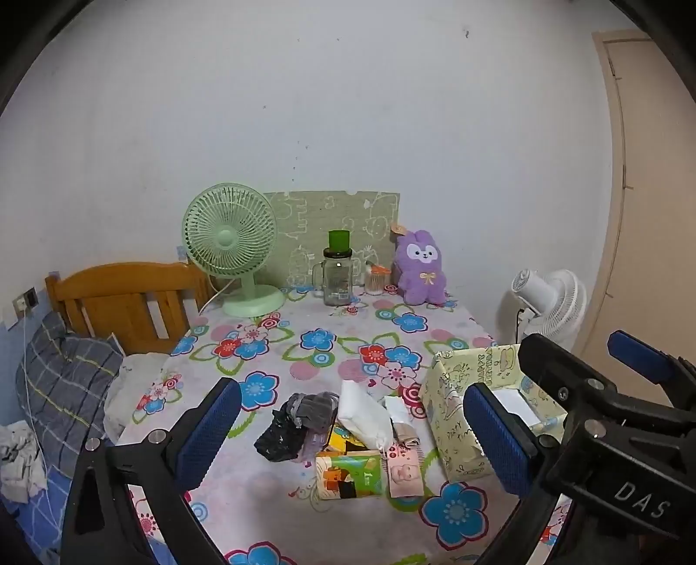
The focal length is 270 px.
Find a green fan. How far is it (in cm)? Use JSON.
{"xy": [231, 252], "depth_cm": 51.2}
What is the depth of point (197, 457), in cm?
6.7
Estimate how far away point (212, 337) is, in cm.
53.8
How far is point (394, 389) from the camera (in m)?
0.416
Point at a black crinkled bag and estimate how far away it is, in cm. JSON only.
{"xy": [279, 437], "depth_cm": 29.5}
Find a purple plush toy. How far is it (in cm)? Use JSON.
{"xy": [420, 270], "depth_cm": 68.7}
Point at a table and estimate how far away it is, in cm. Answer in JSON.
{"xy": [392, 326], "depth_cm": 59.6}
